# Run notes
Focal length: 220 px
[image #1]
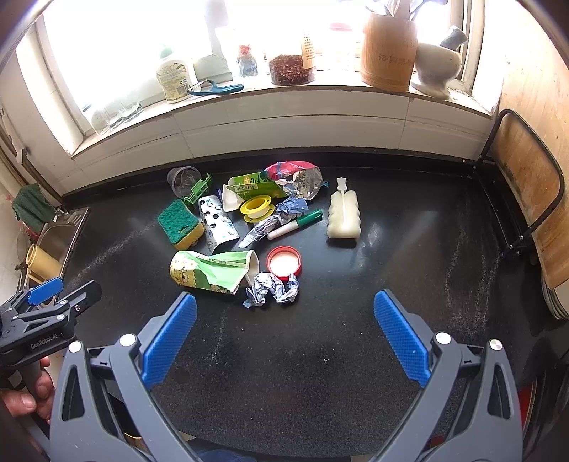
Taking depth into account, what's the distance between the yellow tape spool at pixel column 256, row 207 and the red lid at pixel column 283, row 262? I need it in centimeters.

I'd say 11.8 centimeters.

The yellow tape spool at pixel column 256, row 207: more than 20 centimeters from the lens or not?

Yep

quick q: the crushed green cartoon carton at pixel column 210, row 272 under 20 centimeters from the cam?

Nope

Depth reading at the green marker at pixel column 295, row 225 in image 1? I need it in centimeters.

Around 35.3 centimeters.

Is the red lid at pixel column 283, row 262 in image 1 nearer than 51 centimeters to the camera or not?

Yep

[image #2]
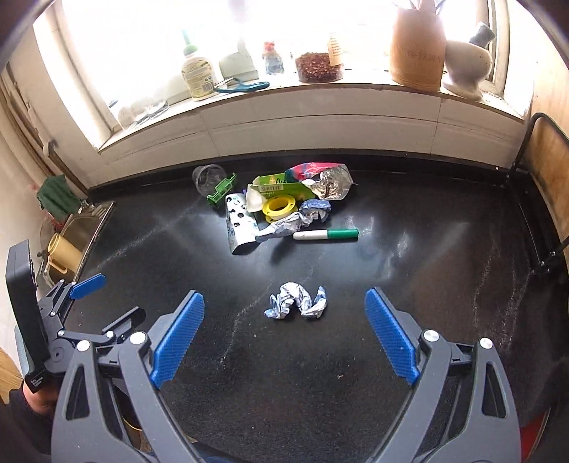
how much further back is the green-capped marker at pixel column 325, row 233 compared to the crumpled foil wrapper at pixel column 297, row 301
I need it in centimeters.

My estimate is 5.9 centimeters.

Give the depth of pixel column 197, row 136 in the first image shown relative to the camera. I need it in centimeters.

Looks like 39.5 centimeters.

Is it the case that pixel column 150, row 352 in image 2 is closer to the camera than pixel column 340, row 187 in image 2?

Yep

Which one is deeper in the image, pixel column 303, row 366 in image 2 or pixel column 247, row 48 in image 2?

Pixel column 247, row 48 in image 2 is deeper.

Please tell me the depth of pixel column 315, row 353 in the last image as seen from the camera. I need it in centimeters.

24.4 centimeters from the camera.

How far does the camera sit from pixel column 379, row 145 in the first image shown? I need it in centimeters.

Depth: 38.6 centimeters.

